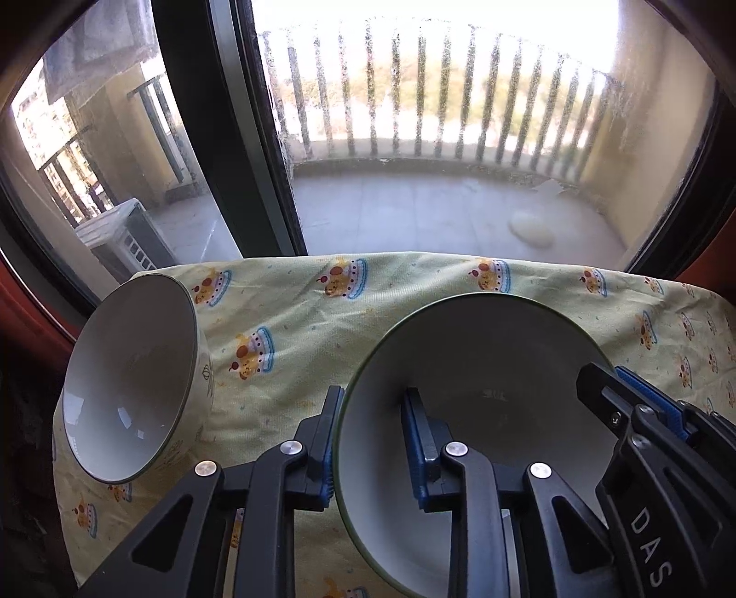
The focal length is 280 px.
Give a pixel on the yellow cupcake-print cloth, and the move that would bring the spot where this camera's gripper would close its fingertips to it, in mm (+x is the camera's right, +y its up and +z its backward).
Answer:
[295,331], offset (-52, 28, -59)

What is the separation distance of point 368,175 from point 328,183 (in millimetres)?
60

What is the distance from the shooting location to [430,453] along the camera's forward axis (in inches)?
3.00

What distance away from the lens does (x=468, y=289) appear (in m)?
0.202

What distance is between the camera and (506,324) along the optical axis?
0.379 feet

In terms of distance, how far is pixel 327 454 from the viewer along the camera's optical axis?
0.259ft

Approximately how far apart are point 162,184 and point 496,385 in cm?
248.0

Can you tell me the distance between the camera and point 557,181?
0.332 m

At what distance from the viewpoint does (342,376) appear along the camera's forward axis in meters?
0.173

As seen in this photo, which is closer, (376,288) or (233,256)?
(376,288)

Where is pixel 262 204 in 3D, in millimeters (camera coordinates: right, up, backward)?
(-140, 151, -323)

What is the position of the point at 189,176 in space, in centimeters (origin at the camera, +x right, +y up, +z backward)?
(-142.5, 113.7, -167.4)

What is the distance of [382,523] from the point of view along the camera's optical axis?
80 millimetres

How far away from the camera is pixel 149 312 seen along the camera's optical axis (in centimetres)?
13.9

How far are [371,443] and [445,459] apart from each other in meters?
0.030

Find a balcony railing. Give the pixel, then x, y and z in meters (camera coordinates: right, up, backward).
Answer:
(437, 92), at (0.083, 0.284, -0.258)

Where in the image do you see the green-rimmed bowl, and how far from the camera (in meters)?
[488,368], 0.121 meters

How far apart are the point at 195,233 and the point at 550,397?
1808mm

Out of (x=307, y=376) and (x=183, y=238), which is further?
(x=183, y=238)

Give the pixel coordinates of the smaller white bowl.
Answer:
(129, 391)

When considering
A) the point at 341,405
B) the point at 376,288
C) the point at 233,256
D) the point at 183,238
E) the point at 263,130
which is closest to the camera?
the point at 341,405
